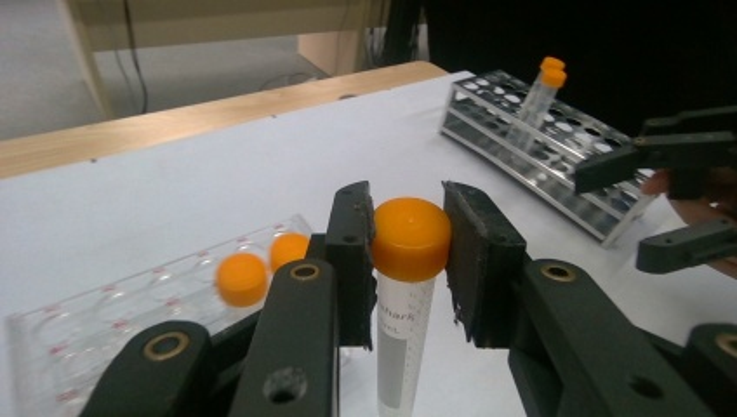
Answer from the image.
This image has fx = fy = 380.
The depth of pixel (x=178, y=49) is two hundred ten centimetres.
The depth of pixel (x=73, y=303) is nineteen centimetres.
The depth of the tube near (x=411, y=238) is nine centimetres.
